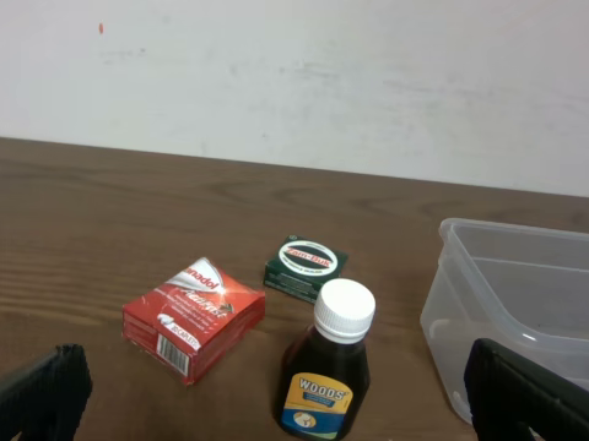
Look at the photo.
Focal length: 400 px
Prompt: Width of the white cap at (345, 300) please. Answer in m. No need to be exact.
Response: 0.03

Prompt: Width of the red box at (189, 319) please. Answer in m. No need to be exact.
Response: 0.08

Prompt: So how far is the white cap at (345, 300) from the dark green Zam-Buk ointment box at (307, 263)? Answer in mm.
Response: 165

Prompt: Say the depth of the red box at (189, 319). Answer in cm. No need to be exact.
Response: 28

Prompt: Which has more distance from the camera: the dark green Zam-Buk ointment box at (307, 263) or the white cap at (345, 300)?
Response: dark green Zam-Buk ointment box

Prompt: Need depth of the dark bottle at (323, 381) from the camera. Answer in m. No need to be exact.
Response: 0.22

